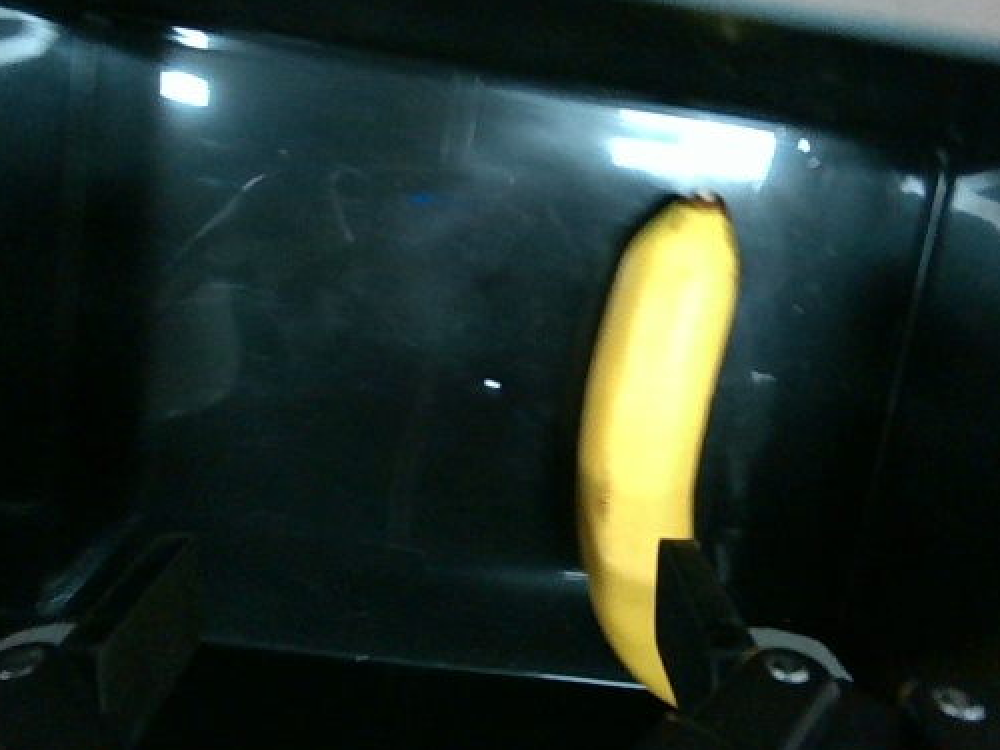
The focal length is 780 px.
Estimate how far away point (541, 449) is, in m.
0.281
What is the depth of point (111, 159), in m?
0.260
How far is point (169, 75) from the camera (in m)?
0.257
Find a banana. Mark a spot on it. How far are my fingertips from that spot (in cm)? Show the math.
Where the fingertips would meet: pixel (427, 583), depth: about 16.4 cm
Banana: pixel (673, 301), depth: about 24.0 cm
Forward = object depth - fingertip depth = 24.0 - 16.4 = 7.6 cm
Right of the fingertips: about 7.1 cm
Down from the fingertips: about -5.9 cm
Straight-line distance = sqrt(forward^2 + right^2 + down^2) = sqrt(7.6^2 + 7.1^2 + (-5.9)^2) = 12.0 cm
